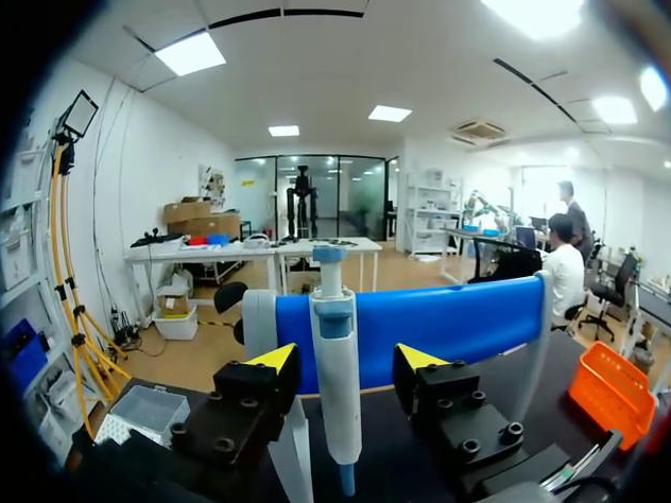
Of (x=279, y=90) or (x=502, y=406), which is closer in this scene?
(x=502, y=406)

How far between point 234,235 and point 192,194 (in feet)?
3.866

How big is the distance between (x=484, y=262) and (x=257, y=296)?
1.321 meters

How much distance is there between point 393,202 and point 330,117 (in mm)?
2980

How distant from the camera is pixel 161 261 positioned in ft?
4.738

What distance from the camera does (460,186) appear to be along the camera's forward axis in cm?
419.1

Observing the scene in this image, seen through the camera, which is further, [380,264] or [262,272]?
[380,264]

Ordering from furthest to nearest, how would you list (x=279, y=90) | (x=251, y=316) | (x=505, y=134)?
(x=505, y=134) > (x=279, y=90) > (x=251, y=316)

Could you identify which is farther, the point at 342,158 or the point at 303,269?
the point at 342,158

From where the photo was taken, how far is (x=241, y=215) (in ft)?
17.962

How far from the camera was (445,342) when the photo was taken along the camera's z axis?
14.3 cm

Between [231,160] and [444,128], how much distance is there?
481.3 cm

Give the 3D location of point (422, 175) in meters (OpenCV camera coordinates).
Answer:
(1.763, -1.586, 4.233)

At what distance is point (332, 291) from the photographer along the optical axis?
0.115 meters

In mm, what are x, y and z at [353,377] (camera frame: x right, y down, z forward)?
(9, 65, 104)

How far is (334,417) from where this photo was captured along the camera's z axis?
10.4cm

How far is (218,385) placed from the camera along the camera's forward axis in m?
0.067

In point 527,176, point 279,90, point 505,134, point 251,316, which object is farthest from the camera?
point 527,176

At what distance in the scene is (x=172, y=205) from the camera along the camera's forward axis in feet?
7.480

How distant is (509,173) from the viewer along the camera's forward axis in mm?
4313

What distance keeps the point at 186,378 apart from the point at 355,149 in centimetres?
563.6

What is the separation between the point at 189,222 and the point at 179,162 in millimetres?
1103

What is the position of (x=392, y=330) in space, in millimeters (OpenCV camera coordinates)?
(37, 52, 139)
